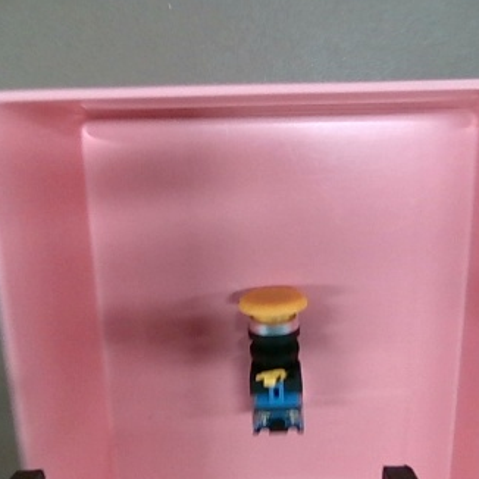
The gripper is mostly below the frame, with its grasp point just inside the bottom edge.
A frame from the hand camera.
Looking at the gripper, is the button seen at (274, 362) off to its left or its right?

Right

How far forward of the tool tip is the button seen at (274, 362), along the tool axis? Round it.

~15 cm

